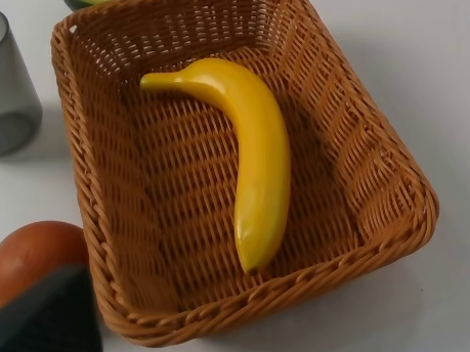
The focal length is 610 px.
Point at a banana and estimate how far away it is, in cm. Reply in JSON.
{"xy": [250, 150], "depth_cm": 42.2}
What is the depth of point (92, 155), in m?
0.40
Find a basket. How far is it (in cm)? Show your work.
Location: (382, 171)
Edge pixels: (76, 187), (385, 117)
Size in the image = sqrt((385 - 76)^2 + (187 - 117)^2) = 317 px
Physical size: about 20.5 cm
Distance from the camera = focal length * physical size / size in the image = 610 * 20.5 / 317 = 39.4 cm
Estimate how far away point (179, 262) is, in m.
0.41
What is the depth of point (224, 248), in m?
0.42
